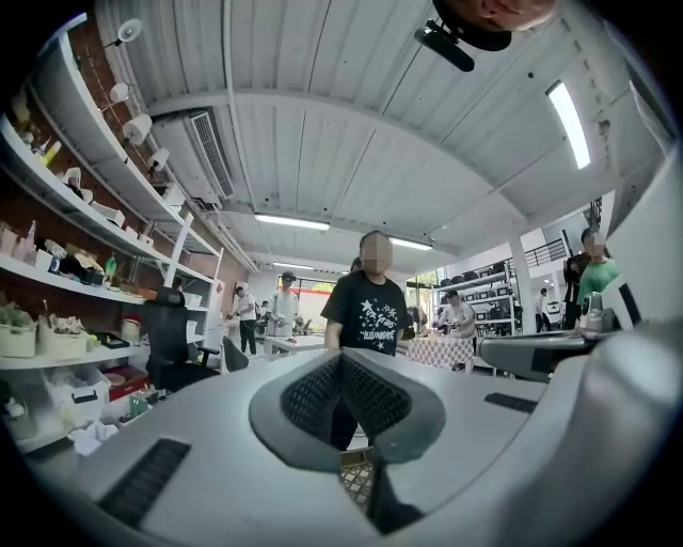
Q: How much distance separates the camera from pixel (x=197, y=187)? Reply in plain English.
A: Along the camera's viewing axis, pixel (x=197, y=187) is 1.7 meters out.
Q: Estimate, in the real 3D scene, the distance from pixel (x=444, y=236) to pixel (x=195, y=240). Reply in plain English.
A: Pixel (x=195, y=240) lies at a distance from pixel (x=444, y=236) of about 4.5 meters.
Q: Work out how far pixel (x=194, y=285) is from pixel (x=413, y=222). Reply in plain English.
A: The real-world distance between pixel (x=194, y=285) and pixel (x=413, y=222) is approximately 4.0 meters.
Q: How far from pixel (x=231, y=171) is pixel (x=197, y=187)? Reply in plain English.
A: The distance from pixel (x=197, y=187) to pixel (x=231, y=171) is 0.5 meters.
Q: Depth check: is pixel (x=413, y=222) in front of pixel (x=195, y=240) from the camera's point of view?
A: no
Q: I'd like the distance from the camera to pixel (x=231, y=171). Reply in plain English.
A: In camera coordinates, pixel (x=231, y=171) has a depth of 1.8 meters.
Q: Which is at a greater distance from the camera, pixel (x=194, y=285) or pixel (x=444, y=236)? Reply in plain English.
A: Looking at pixel (x=194, y=285) and pixel (x=444, y=236), the one further back is pixel (x=444, y=236).
